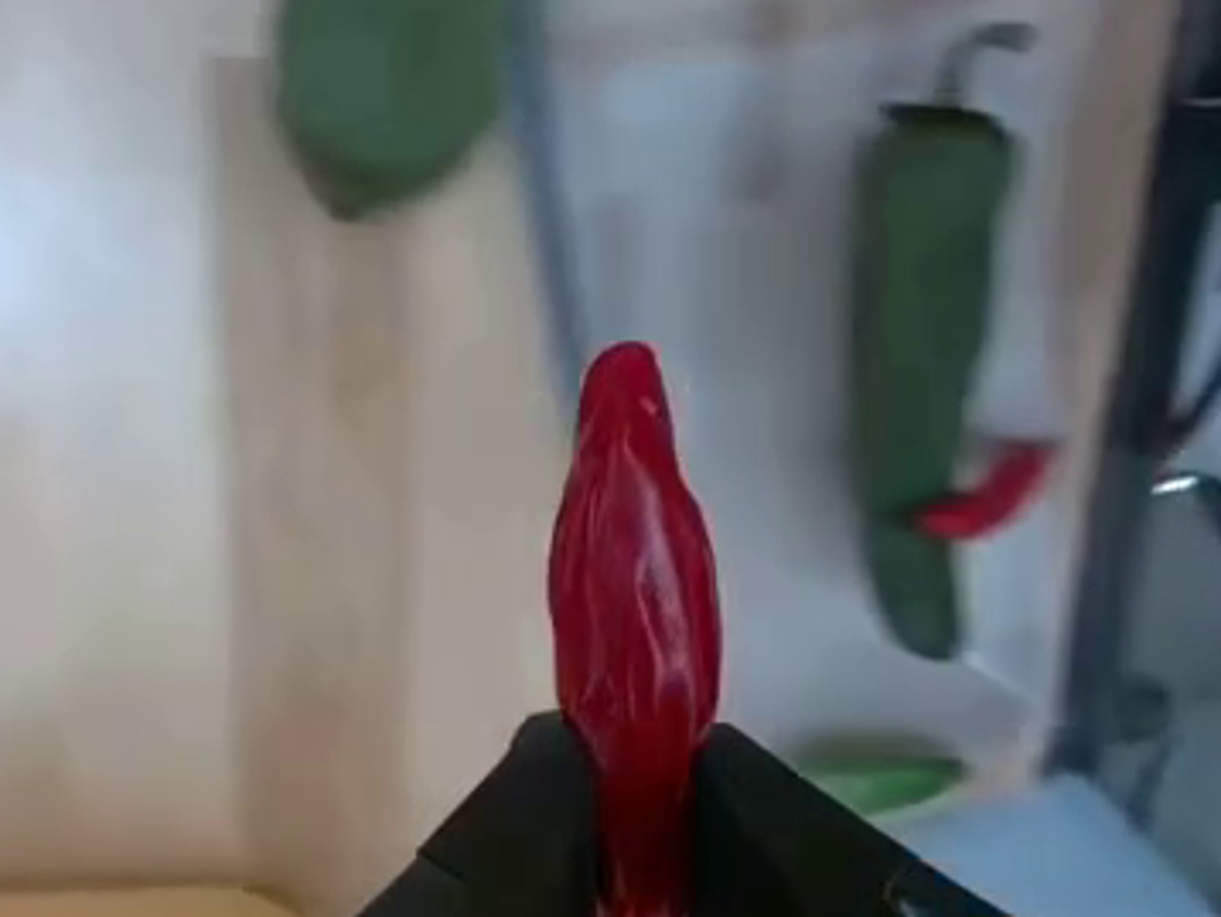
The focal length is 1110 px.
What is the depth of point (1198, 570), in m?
0.31
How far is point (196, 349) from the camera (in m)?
0.26
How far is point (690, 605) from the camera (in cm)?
10.1
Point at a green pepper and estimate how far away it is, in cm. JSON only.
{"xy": [939, 158], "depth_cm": 23.5}
